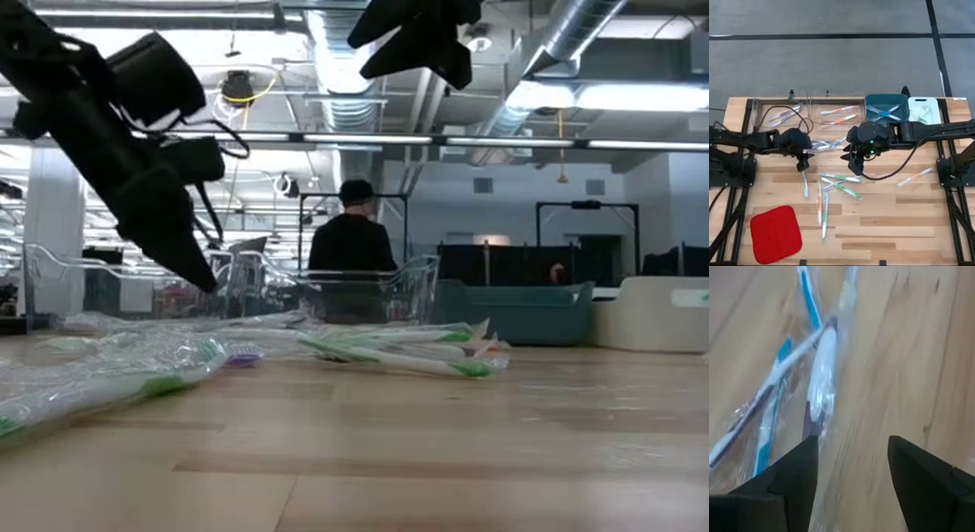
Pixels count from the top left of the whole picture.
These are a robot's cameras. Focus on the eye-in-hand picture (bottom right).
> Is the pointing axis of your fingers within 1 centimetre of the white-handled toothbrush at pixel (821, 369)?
No.
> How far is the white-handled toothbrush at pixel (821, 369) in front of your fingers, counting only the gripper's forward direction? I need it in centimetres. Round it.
8 centimetres.
